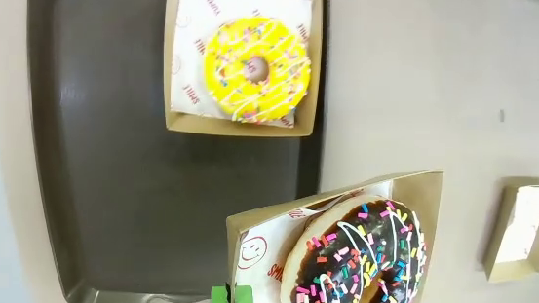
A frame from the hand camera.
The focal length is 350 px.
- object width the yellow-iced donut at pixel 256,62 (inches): 3.6
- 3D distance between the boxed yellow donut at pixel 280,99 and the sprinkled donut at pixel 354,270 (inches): 7.0
